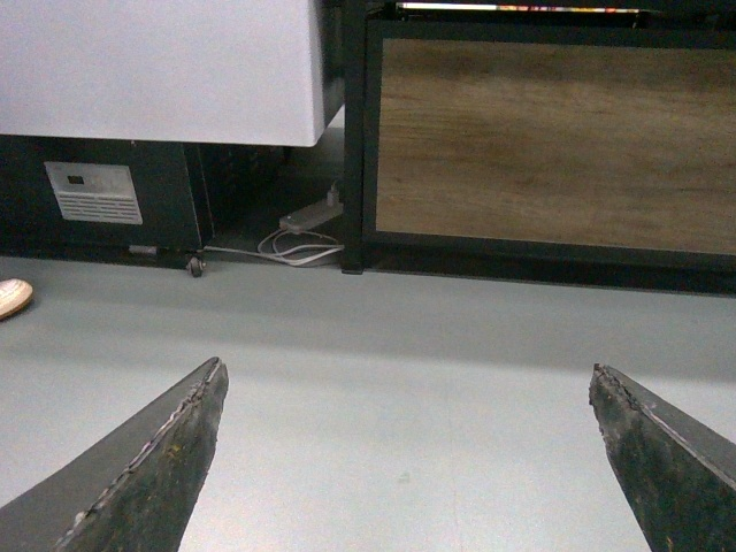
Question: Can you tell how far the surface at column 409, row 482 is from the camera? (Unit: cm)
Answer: 67.5

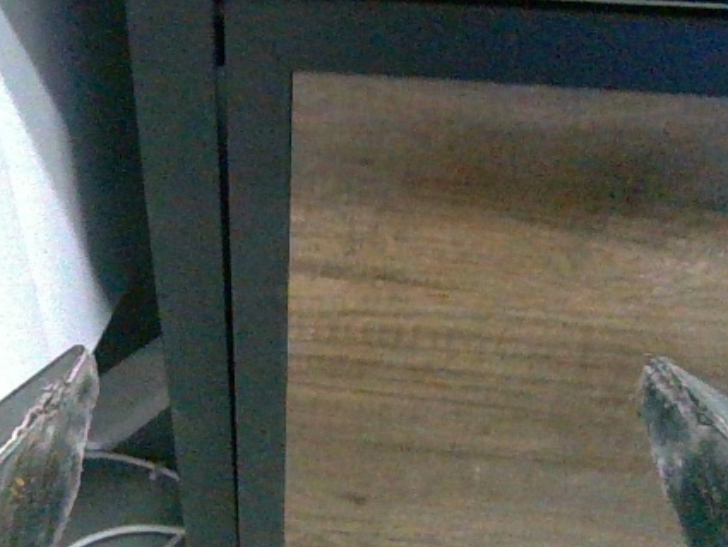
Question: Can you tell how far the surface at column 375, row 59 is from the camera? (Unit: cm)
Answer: 23.9

